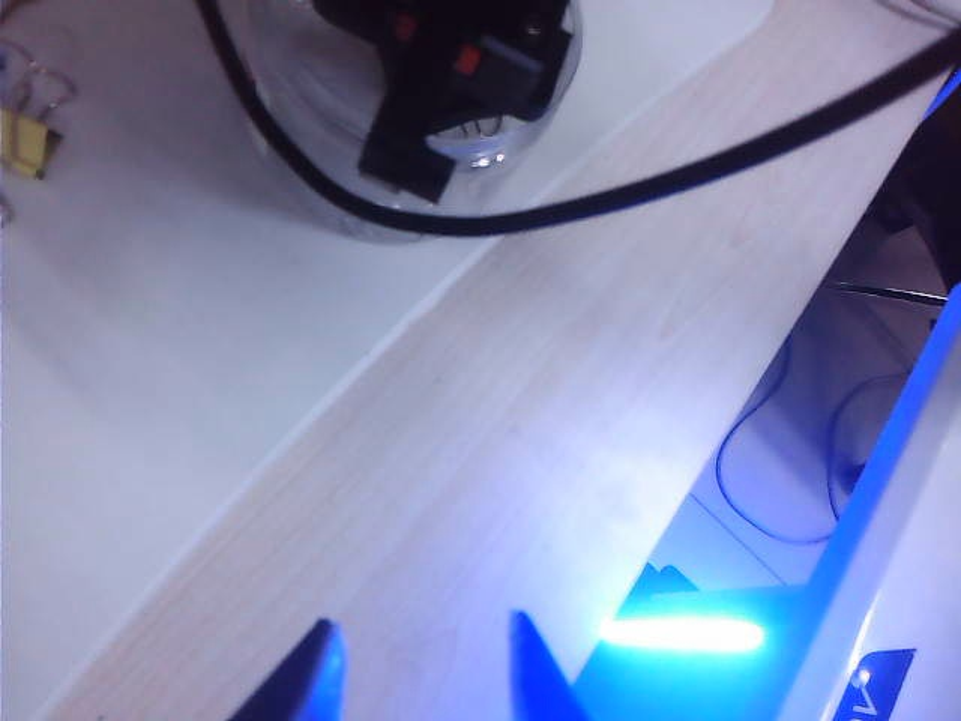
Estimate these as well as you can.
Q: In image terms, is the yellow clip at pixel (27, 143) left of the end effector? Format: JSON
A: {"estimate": true}
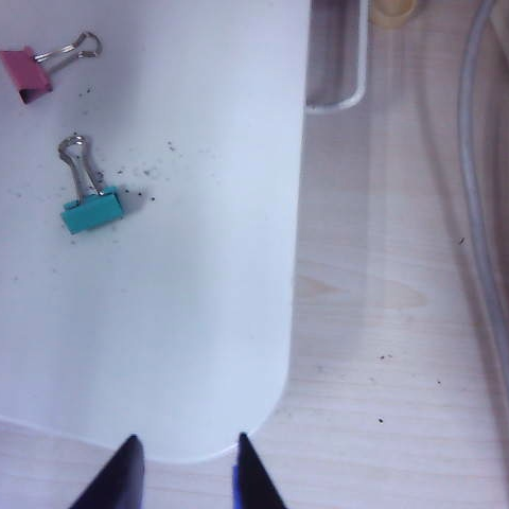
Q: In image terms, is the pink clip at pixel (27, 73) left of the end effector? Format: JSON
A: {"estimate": true}
